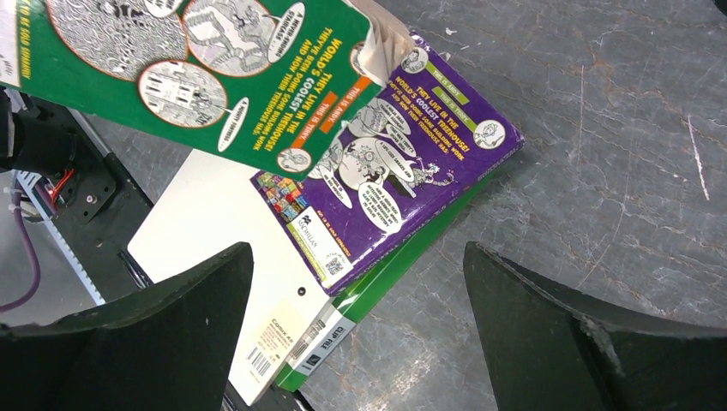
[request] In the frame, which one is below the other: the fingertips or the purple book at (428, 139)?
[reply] the fingertips
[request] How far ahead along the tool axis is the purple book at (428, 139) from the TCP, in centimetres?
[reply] 14.8
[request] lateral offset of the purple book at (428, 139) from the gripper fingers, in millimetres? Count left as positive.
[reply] -55
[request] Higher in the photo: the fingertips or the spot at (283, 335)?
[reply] the fingertips
